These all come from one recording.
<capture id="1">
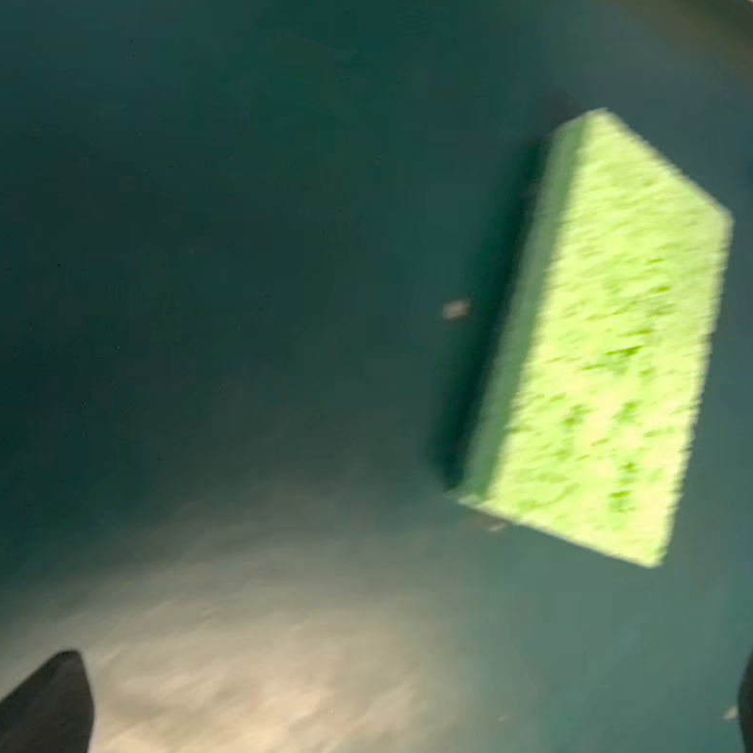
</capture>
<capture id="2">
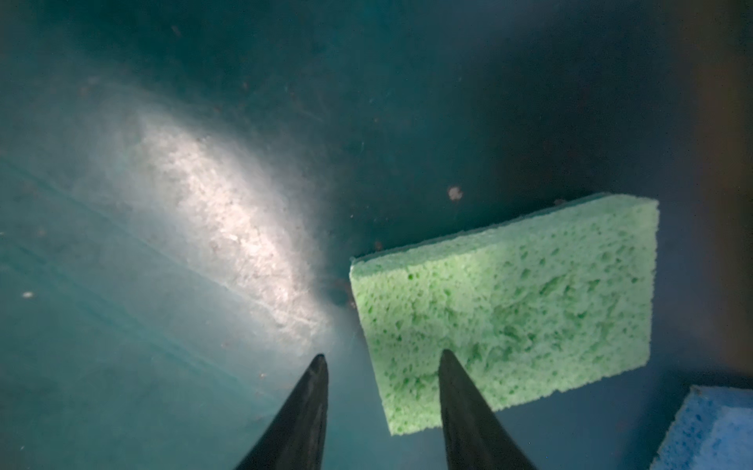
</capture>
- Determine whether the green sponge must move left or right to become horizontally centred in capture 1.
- Left
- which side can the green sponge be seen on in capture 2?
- Right
